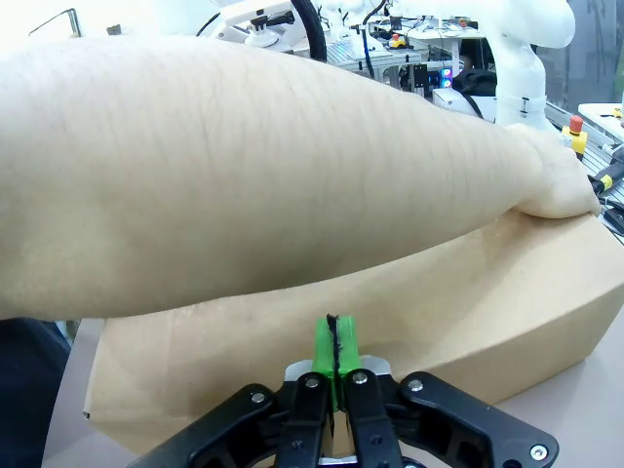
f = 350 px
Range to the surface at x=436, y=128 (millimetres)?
It's 128 millimetres away.
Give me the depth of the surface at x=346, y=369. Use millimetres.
Roughly 113 millimetres from the viewpoint.
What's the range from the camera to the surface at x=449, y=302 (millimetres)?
The surface at x=449, y=302 sits about 175 millimetres away.
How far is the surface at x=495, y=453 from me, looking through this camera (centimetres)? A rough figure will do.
Looks like 7 centimetres.
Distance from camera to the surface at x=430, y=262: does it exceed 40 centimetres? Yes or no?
no
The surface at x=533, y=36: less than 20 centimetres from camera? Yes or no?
no
